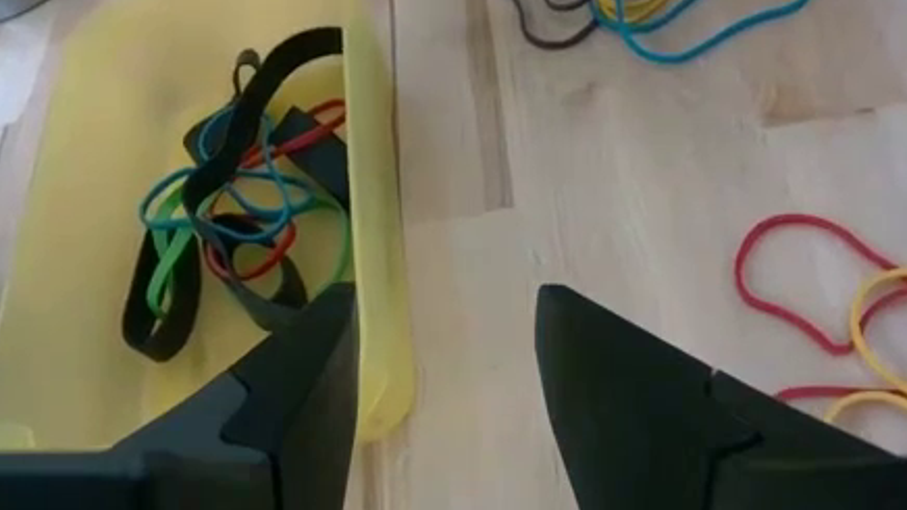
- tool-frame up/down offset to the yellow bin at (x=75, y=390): down by 3.4 inches
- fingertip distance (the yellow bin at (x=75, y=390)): 7.0 inches
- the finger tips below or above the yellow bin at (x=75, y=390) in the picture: above
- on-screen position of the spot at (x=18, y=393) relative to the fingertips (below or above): below
